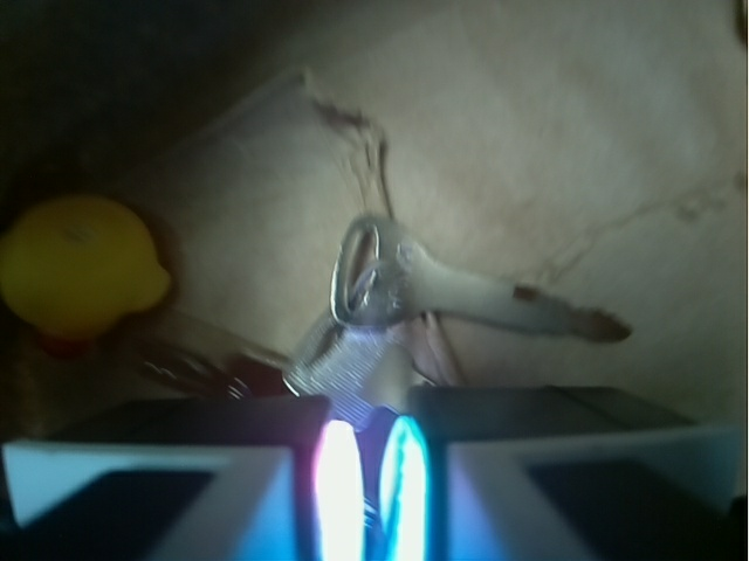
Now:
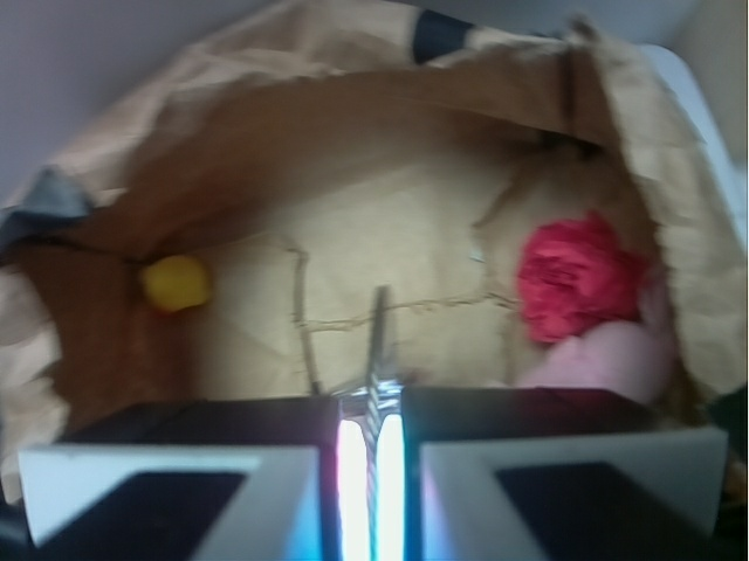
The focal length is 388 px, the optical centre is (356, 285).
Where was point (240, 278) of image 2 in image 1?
[234, 226]
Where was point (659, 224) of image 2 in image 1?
out of view
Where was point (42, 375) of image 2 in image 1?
out of view
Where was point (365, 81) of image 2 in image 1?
out of view
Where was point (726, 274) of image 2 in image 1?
out of view
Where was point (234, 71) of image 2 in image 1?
out of view
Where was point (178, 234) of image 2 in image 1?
[70, 153]
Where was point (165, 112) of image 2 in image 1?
out of view
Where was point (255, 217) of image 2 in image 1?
[242, 77]
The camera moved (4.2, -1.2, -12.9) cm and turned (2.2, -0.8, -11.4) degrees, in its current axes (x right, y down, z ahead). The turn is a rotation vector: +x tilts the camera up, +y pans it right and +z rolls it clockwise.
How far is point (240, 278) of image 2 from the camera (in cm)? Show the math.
Same point in image 1: (234, 226)
Lens distortion: small
Without the rotation = (234, 226) rotated by (-2.2, 0.8, 11.4) degrees = (253, 219)
Shift in y = 219 − 278 = -59 px
Pixels from centre = 219 − 285 = -66 px
Depth = (focal length × move down − pixels from centre × move ahead) ÷ shift = (388 × (-1.2) − (-66) × (-12.9)) ÷ (-59) = (-465.6 − 851.4) ÷ (-59) = -1317 ÷ (-59) = 22.3 cm
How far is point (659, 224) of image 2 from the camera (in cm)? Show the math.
Same point in image 1: out of view, so can't triangulate
Depth by eye ≈ 8.7 cm
